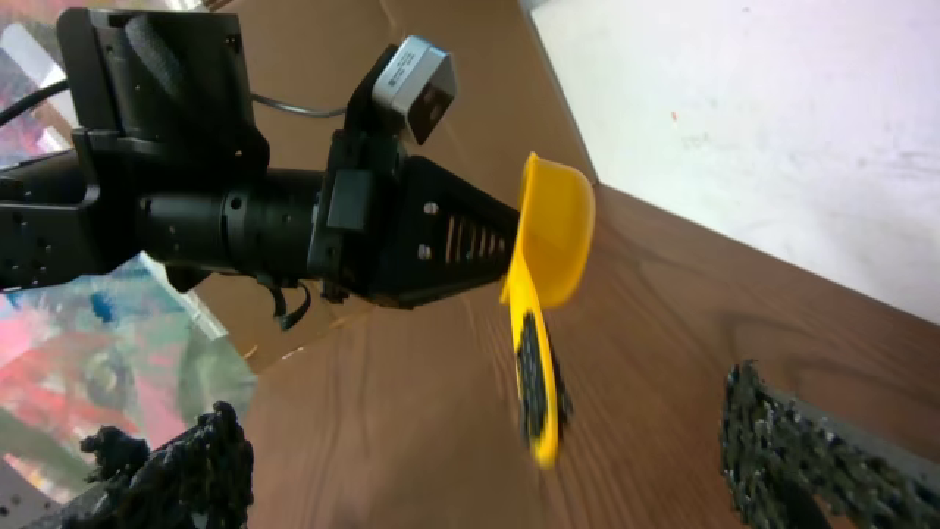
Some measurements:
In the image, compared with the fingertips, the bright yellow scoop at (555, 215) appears higher.
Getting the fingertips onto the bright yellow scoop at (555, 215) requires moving 3.5 centimeters right, 1.0 centimeters up and 10.6 centimeters forward.
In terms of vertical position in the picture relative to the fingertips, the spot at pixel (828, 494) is further down.
